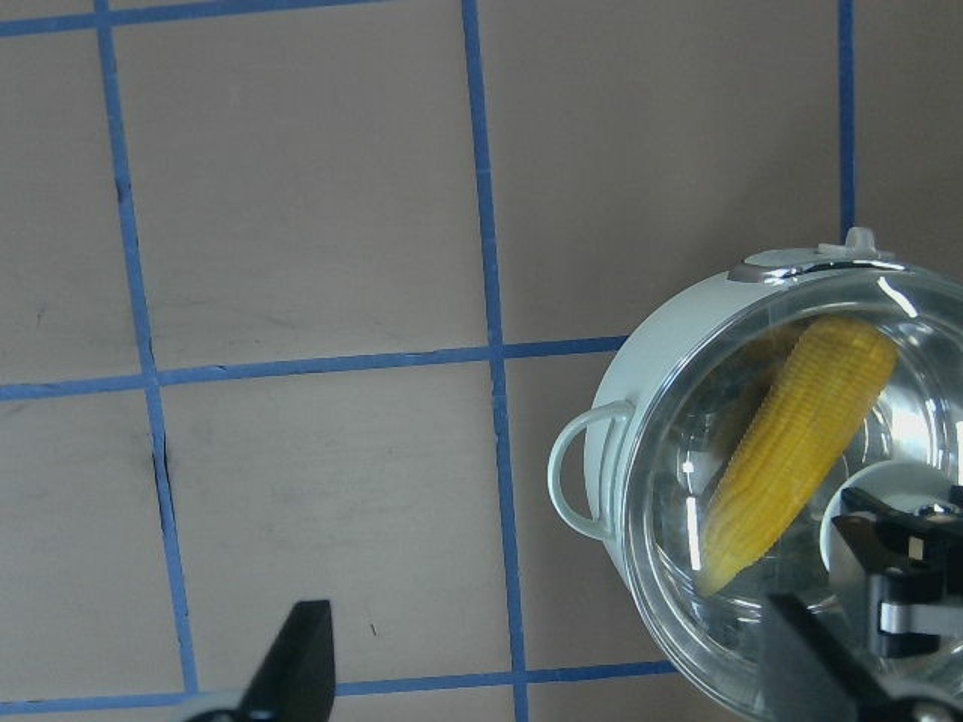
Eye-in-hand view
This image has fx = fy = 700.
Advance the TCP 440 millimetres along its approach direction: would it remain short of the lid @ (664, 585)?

no

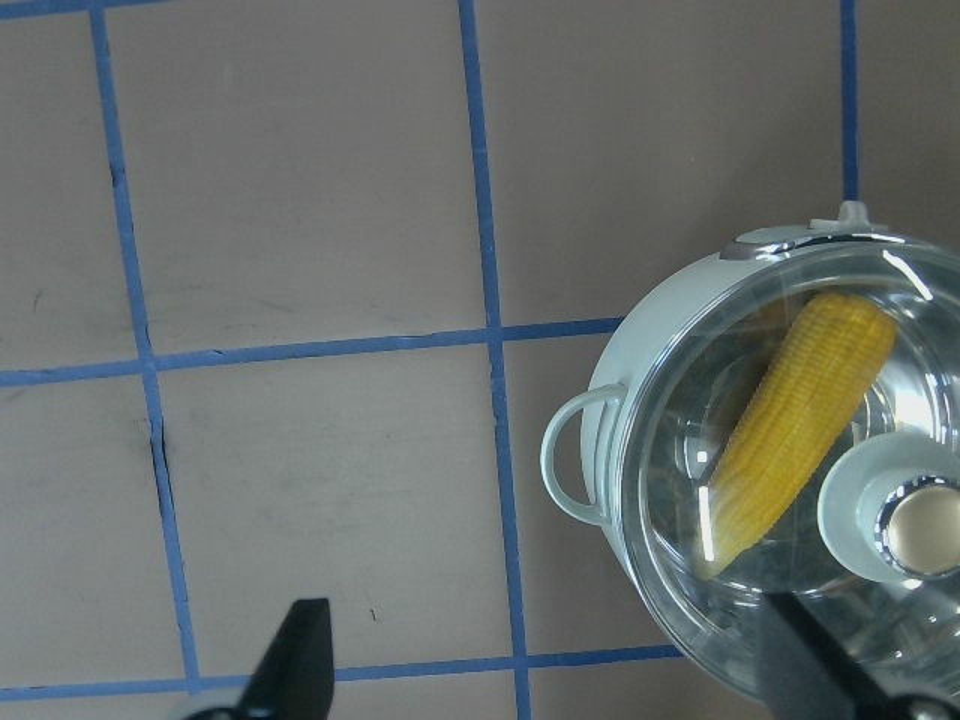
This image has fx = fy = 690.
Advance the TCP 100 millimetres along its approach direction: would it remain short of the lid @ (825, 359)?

yes

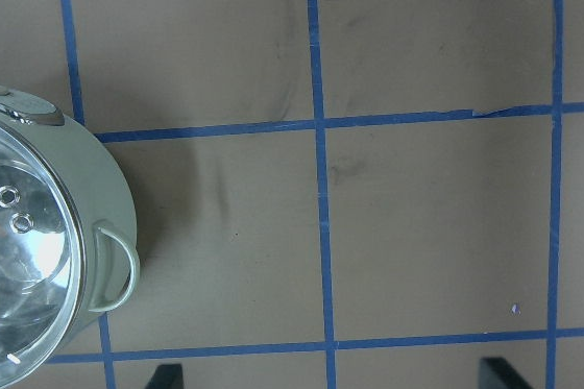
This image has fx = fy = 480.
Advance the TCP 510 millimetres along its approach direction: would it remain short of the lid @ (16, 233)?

no

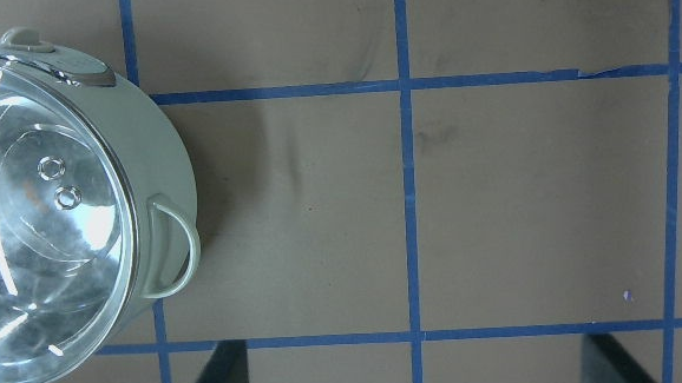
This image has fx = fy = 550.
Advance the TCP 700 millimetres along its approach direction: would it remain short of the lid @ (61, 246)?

no

